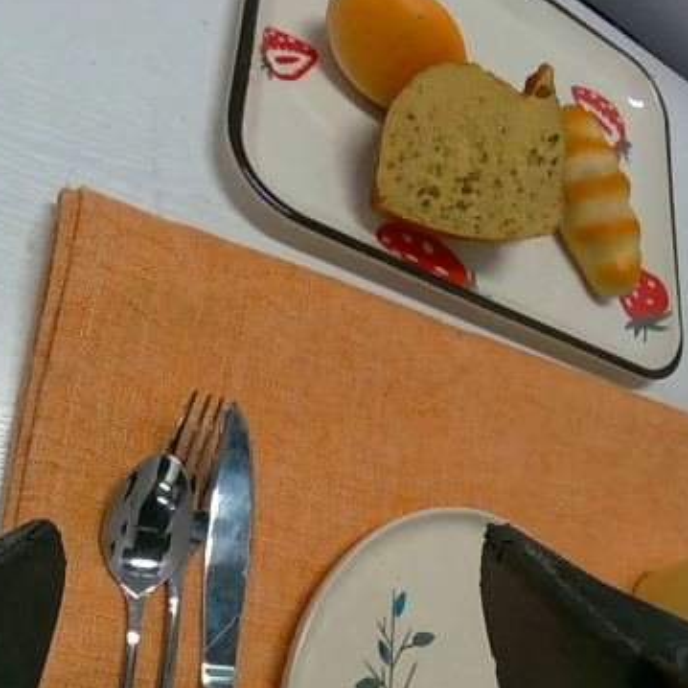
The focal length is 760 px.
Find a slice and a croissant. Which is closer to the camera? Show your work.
Slice: pixel (470, 150), depth ~ 39.7 cm
Croissant: pixel (602, 232), depth ~ 47.6 cm
Comparison: 39.7 < 47.6
Closer: slice
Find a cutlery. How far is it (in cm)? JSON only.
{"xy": [227, 549], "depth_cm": 31.6}
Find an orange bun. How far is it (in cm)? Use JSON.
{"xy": [389, 35], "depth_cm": 39.1}
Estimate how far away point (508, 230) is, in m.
0.409
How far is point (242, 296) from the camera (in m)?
0.338
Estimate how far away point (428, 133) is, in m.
0.387
